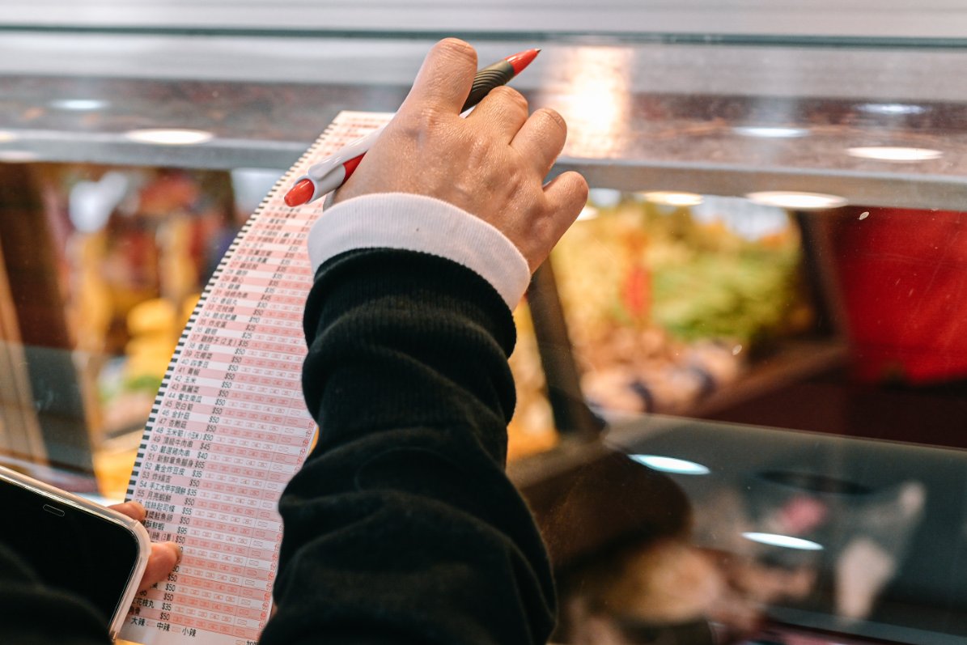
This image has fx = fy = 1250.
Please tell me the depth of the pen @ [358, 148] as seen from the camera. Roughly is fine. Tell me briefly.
Relative to the camera, the pen @ [358, 148] sits at a depth of 56cm.
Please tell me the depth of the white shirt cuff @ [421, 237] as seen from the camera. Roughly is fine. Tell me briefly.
Relative to the camera, the white shirt cuff @ [421, 237] sits at a depth of 51cm.
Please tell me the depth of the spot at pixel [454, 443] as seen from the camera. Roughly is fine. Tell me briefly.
Relative to the camera, the spot at pixel [454, 443] sits at a depth of 47cm.
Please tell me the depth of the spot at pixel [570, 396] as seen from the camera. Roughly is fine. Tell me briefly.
Relative to the camera, the spot at pixel [570, 396] sits at a depth of 65cm.
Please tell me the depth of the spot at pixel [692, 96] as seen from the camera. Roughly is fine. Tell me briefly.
Relative to the camera, the spot at pixel [692, 96] sits at a depth of 76cm.
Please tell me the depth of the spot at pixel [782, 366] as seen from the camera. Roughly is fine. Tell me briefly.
Relative to the camera, the spot at pixel [782, 366] sits at a depth of 64cm.
